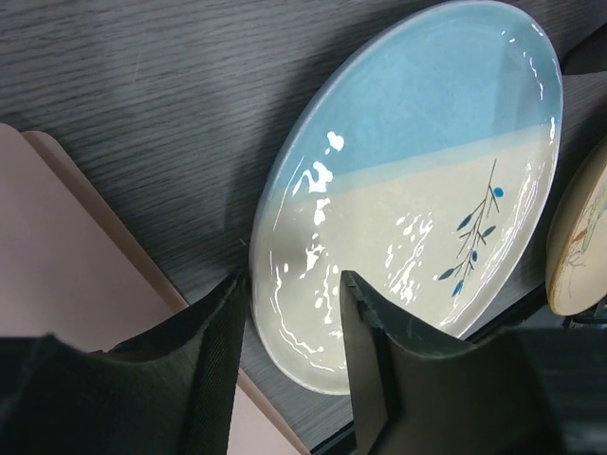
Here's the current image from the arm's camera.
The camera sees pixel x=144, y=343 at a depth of 7 centimeters.
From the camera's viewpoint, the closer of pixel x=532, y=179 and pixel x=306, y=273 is pixel x=306, y=273.
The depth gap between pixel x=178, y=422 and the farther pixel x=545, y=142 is 16 centimeters.
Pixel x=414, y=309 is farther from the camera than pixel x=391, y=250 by 3 centimeters.
